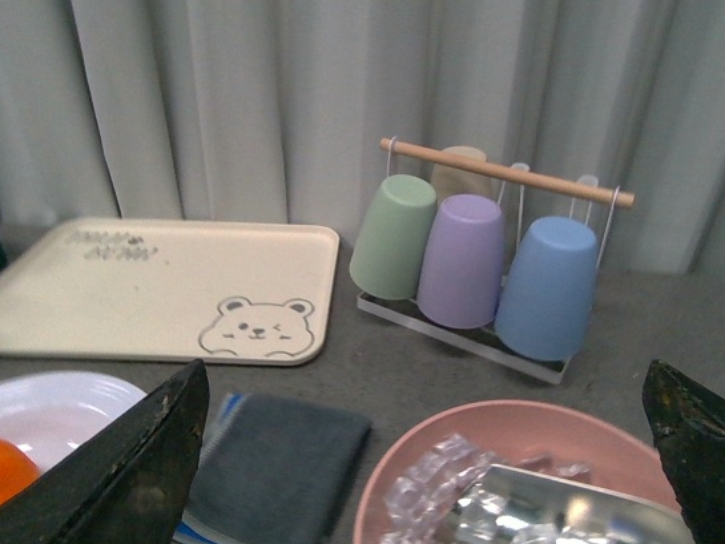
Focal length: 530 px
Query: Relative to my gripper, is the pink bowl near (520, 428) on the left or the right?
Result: right
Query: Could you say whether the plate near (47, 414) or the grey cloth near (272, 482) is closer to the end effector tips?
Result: the grey cloth
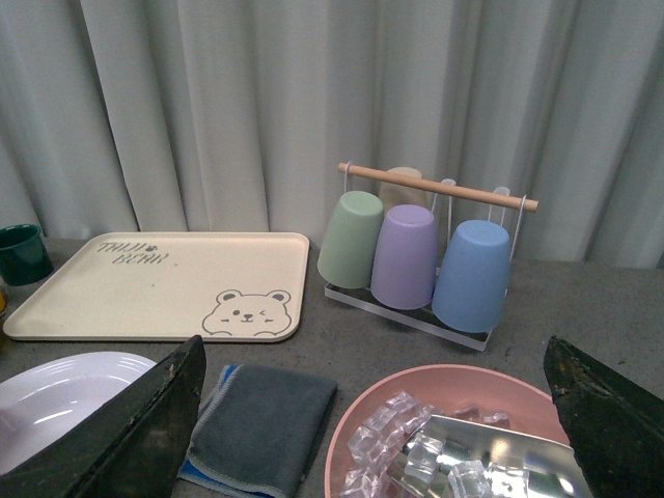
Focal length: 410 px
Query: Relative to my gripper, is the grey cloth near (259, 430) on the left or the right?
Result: left
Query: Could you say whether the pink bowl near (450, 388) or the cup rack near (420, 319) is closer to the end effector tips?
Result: the pink bowl
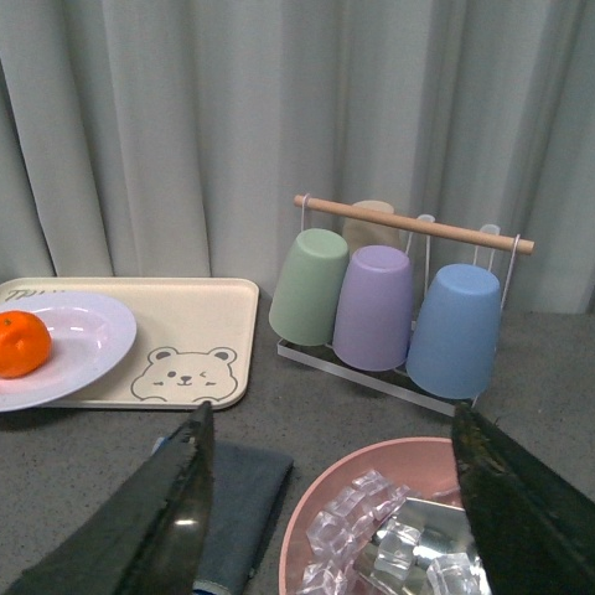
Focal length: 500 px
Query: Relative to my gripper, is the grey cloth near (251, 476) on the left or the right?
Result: left
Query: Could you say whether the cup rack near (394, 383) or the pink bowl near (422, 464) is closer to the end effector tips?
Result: the pink bowl
